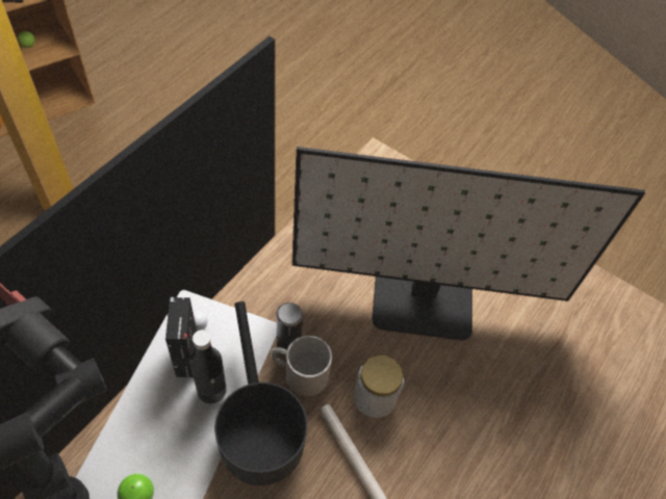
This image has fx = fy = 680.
Which one is closer up, pixel <122, 226> or pixel <264, 166>? -> pixel <122, 226>
Tell me the distance between the camera and the monitor at pixel <449, 234>. (in m) Leave out the unit. -> 1.31
From the camera's point of view, is the box at pixel <180, 335> or pixel <362, 120> farther away? -> pixel <362, 120>
how far apart the box at pixel <180, 335> and the jar at pixel <378, 386>
(in m) Leave out the unit. -> 0.38
From this vantage point, how far off is the pot at pixel <259, 423>? (in m) Leave out the unit. -> 1.34
Compute the norm of the vector from the pot at pixel <259, 423> to the monitor at pixel <449, 234>. (in m) Leave out the unit. -> 0.52
How much distance separates the camera from the jar at pixel <378, 386>? (in m) Leave out the unit. -> 1.28
